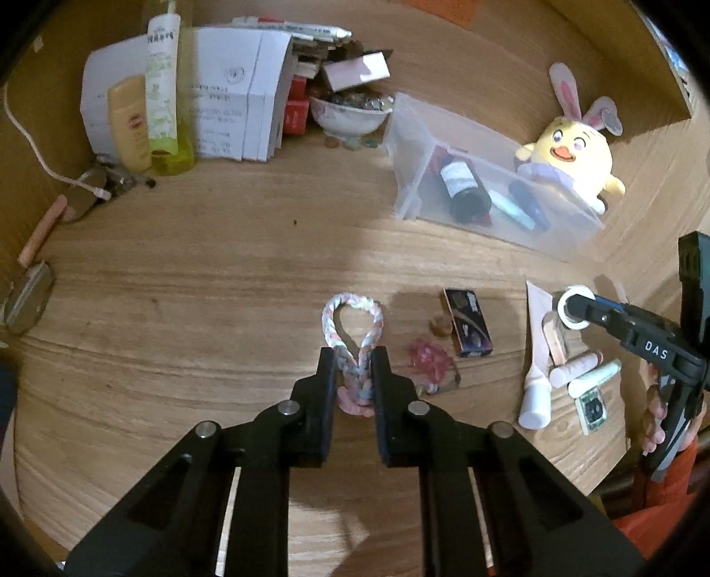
Looking through the camera, pixel x=180, y=224 is about 17.2 centimetres away.
The depth at pixel x=406, y=282 is 18.7 centimetres.
Of the pair pixel x=530, y=236 and pixel x=470, y=439, the one farther out is pixel x=530, y=236.
